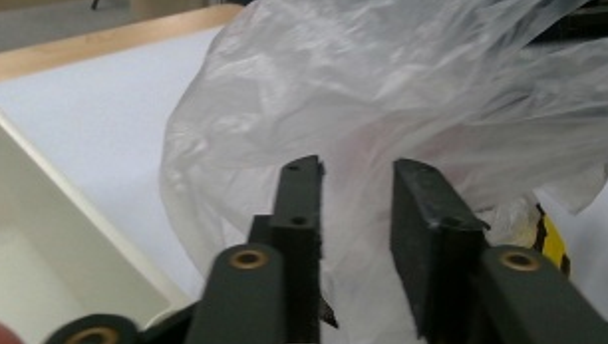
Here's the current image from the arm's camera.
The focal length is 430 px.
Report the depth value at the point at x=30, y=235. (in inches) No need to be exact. 9 inches or so.
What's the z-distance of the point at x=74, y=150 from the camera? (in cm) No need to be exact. Its depth is about 30 centimeters.
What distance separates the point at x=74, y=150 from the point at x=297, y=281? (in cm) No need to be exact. Just about 27 centimeters.
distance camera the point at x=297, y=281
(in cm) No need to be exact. The point at x=297, y=281 sits about 8 centimeters away.
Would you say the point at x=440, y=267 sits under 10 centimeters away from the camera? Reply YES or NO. YES
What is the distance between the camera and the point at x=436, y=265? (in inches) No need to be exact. 3 inches from the camera.
